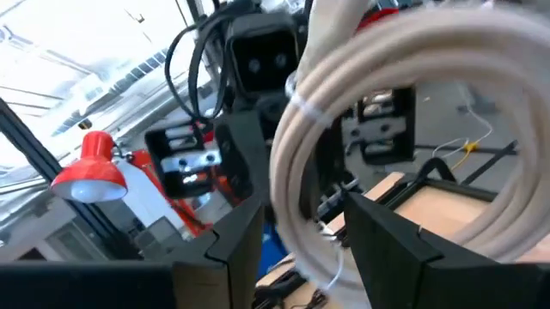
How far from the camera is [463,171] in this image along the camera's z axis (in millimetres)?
2117

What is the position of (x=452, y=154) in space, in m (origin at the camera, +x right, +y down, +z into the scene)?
(1.559, -0.020, 2.433)

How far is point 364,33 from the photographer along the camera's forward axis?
9.5cm

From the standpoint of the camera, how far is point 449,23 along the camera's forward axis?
0.089 meters

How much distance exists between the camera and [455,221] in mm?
596

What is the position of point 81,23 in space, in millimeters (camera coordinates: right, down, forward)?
(-1974, -1351, 2797)

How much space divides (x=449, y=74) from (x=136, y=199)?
4140 mm

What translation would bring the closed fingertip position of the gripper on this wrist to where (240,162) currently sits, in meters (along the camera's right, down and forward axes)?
(-0.033, -0.014, 0.069)

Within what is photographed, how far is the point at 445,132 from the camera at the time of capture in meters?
2.847

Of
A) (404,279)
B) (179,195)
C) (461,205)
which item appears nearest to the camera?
(404,279)

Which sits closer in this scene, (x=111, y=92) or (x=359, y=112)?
(x=359, y=112)

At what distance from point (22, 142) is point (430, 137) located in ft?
10.650

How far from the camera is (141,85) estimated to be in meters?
3.913

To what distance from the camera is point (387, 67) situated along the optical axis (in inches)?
3.80

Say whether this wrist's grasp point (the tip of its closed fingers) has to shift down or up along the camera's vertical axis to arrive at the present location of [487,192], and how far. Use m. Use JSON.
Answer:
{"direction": "down", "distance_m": 0.059}

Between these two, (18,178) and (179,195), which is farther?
(18,178)

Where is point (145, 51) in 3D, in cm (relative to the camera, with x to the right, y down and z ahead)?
(-173.3, -139.6, 369.0)

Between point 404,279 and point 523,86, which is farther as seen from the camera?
point 523,86

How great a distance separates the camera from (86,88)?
354.1cm

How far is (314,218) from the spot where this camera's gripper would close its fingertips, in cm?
2.9

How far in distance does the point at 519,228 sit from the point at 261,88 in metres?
0.168

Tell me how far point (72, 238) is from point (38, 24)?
3.315 meters

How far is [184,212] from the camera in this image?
61.0 centimetres

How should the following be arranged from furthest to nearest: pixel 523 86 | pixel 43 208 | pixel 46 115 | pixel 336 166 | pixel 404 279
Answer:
pixel 43 208, pixel 46 115, pixel 336 166, pixel 523 86, pixel 404 279

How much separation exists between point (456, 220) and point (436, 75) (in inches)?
24.33

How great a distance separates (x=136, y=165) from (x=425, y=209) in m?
0.689

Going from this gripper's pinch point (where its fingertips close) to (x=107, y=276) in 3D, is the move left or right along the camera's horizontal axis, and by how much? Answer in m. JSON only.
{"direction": "left", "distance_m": 0.032}
